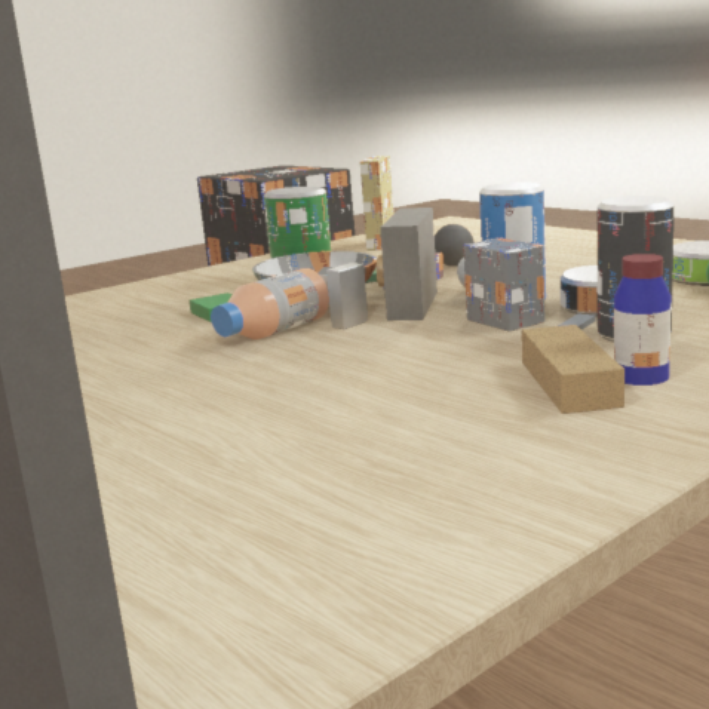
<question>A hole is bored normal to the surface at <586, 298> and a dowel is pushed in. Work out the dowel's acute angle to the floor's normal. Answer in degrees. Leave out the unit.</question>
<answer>90</answer>
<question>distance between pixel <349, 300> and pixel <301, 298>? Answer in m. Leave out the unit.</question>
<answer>0.046</answer>
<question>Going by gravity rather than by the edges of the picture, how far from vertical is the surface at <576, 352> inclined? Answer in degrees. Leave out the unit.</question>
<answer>90</answer>
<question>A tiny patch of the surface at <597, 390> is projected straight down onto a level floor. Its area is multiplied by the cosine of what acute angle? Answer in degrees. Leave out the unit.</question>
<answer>90</answer>
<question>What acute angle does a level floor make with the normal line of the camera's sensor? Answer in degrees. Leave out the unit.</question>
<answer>17</answer>
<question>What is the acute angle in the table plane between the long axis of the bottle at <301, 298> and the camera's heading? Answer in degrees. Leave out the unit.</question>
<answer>42</answer>
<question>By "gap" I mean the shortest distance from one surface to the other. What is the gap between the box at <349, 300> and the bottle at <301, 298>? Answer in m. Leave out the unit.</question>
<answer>0.015</answer>
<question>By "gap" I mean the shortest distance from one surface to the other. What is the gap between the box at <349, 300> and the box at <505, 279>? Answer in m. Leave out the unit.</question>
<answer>0.100</answer>
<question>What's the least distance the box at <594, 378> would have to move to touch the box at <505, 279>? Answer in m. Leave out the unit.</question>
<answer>0.099</answer>
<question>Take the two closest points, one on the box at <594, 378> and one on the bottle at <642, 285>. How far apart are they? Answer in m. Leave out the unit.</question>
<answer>0.014</answer>
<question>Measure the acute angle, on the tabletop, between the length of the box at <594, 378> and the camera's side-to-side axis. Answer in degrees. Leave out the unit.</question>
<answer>87</answer>
